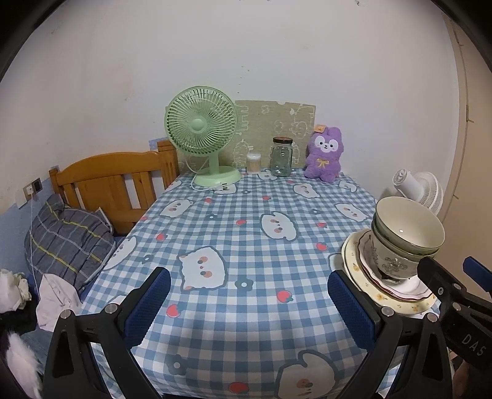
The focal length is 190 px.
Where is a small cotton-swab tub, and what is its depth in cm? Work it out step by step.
Location: (254, 163)
Endpoints: (253, 152), (253, 173)
Size in pixels = 173 - 152 = 21 px
Real size ~ 7.9 cm
Distance from the camera = focal length * real size / size in pixels = 190 * 7.9 / 21 = 71.5 cm
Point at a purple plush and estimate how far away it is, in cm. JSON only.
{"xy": [324, 153], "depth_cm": 61.6}
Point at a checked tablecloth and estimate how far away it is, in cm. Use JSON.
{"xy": [252, 245], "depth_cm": 35.8}
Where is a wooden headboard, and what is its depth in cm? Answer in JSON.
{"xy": [114, 181], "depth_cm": 74.2}
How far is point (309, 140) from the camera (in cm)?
66.4
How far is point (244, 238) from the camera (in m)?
0.38
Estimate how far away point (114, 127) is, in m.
0.62
